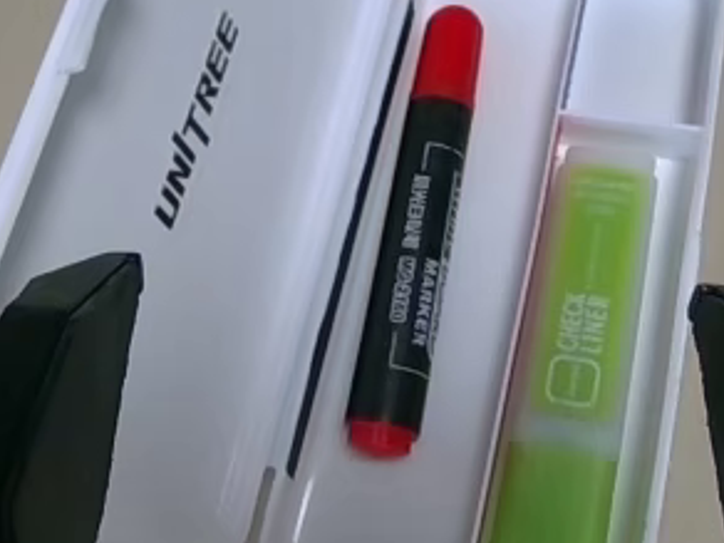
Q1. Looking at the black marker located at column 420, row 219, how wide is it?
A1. 1.7 cm

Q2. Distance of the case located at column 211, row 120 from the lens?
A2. 22.9 cm

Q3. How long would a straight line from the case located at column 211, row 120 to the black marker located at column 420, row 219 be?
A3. 5.8 cm

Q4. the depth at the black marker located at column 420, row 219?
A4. 24.8 cm

